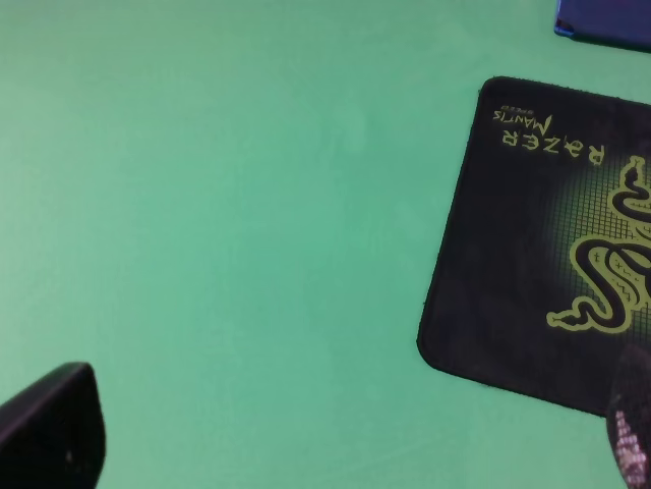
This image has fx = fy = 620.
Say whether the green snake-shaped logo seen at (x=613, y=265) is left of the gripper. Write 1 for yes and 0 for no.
0

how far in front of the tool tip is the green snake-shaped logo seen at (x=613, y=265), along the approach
That'd be 25.6 cm.

